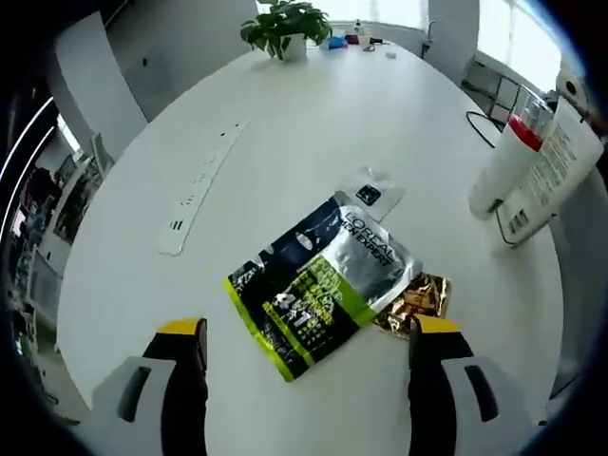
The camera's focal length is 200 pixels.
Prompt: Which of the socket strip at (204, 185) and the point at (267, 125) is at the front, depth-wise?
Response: the socket strip at (204, 185)

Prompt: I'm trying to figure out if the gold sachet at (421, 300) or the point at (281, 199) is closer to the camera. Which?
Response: the gold sachet at (421, 300)

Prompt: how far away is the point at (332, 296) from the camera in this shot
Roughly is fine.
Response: 6 inches

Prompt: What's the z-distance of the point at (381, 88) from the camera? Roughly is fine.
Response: 15 inches

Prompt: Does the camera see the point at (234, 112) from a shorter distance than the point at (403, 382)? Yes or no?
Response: no

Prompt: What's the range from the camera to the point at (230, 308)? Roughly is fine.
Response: 7 inches

